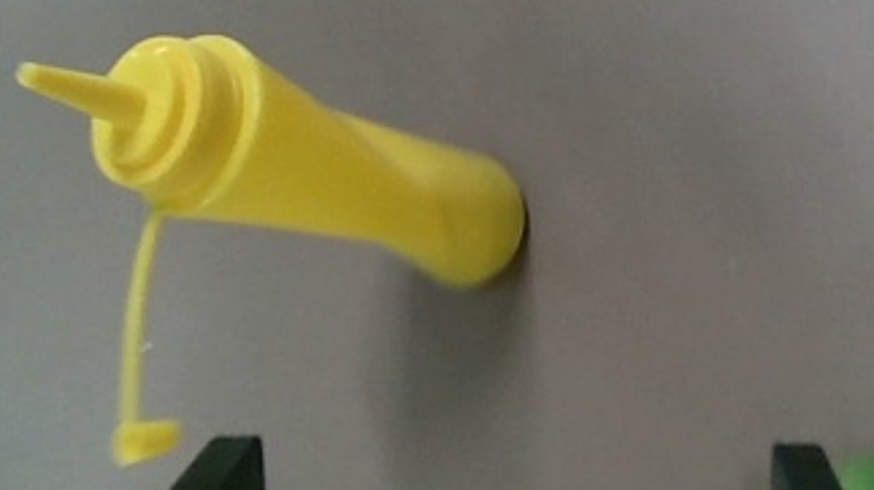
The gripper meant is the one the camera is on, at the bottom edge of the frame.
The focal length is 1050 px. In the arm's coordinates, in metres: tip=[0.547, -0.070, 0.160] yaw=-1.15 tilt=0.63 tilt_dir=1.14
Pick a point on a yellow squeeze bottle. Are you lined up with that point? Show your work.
Yellow squeeze bottle: at (204, 128)
Where the gripper would land, going straight down: (798, 474)
Offset right in the image: about -0.096 m
Offset up in the image: about 0.077 m
Image right, in the arm's axes = (cos(yaw), sin(yaw)) = (cos(-1.15), sin(-1.15)) = (0.408, -0.913)
Image up, in the arm's axes = (-sin(yaw), cos(yaw)) = (0.913, 0.408)
Move = offset right * image right + offset up * image up = -0.096 * (0.408, -0.913) + 0.077 * (0.913, 0.408) = (0.031, 0.119) m
Target = tip + move = (0.547, -0.070) + (0.031, 0.119) = (0.578, 0.049) m
Distance to move = sqrt(0.031^2 + 0.119^2) = 0.123 m
Lined up (within 0.02 m)? 0.123 >= 0.02, so no
